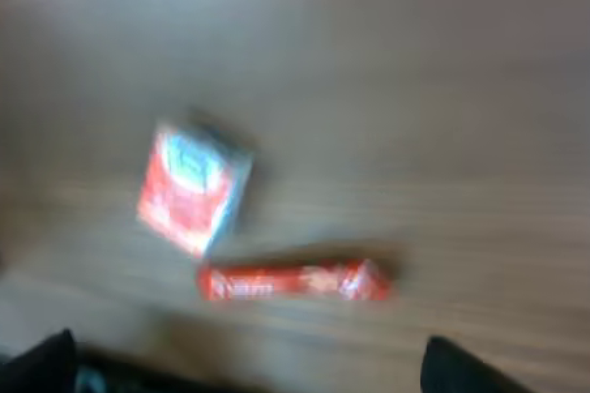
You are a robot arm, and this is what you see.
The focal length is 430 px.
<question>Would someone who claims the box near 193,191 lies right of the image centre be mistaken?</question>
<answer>yes</answer>
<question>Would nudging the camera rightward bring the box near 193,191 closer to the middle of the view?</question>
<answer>no</answer>
